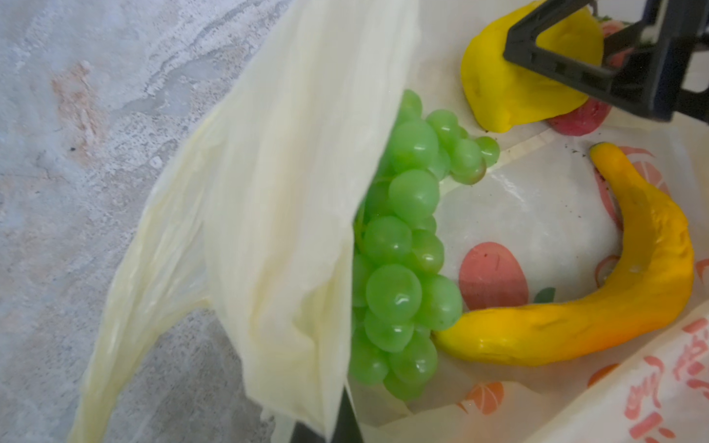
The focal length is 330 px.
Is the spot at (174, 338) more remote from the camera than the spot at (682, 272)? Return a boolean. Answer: false
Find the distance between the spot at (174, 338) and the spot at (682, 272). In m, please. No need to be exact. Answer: ~0.26 meters
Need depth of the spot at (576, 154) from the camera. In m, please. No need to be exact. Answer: ~0.24 meters
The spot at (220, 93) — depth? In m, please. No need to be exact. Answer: ~0.18 meters
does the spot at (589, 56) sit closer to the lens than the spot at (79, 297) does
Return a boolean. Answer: false
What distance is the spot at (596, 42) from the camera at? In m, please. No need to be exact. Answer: ~0.18 meters
